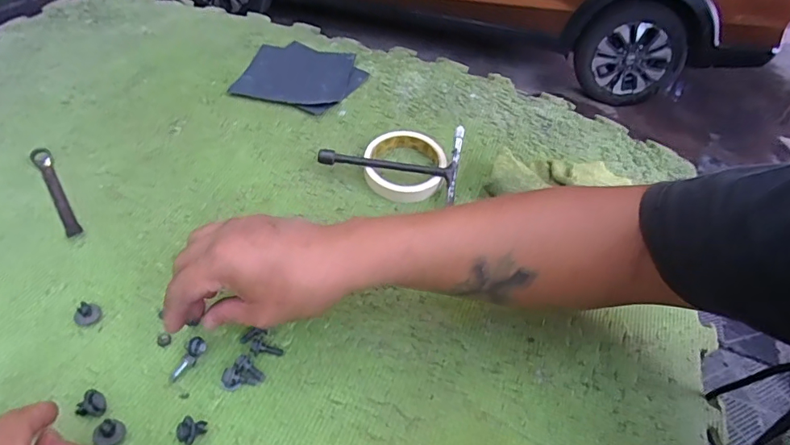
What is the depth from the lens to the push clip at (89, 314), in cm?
39.6
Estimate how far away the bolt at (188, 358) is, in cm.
38.0
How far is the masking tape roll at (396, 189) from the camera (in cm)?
53.4
